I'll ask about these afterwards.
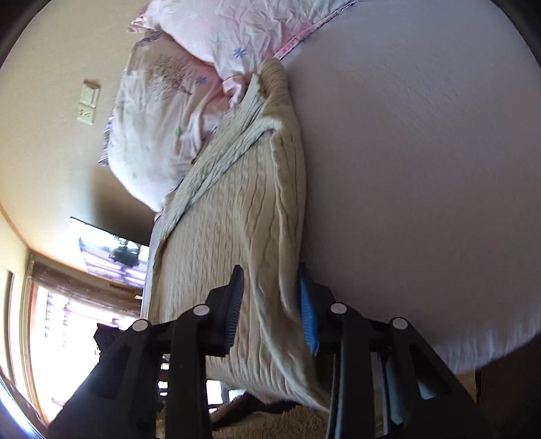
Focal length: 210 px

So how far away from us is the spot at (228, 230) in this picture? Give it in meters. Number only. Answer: 0.208
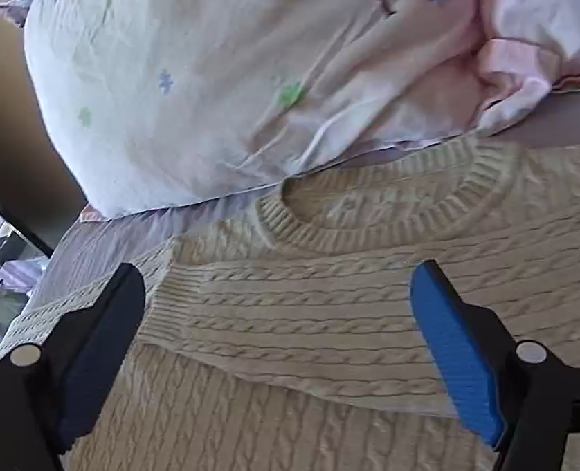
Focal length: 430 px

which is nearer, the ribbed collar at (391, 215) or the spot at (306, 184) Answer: ribbed collar at (391, 215)
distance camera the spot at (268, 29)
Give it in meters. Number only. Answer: 0.283
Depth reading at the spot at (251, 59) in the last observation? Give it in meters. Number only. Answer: 0.298
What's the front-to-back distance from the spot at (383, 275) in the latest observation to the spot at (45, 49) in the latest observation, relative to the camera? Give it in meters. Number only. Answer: 0.141
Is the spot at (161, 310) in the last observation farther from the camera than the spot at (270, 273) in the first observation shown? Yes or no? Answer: Yes.
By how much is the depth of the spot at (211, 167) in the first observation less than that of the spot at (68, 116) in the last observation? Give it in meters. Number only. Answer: 0.127
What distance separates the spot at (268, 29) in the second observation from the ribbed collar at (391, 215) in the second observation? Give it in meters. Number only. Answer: 0.161
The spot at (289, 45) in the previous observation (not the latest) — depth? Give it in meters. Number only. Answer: 0.282
